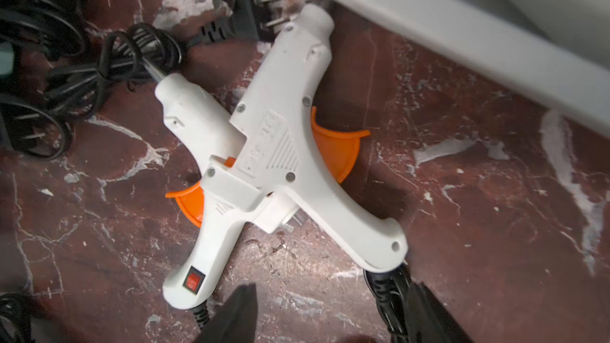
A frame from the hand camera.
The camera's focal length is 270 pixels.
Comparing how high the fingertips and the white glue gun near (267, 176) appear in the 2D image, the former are lower.
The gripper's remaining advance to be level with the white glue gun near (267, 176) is 5.0 cm.
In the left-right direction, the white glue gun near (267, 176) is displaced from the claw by 3.1 cm to the left.
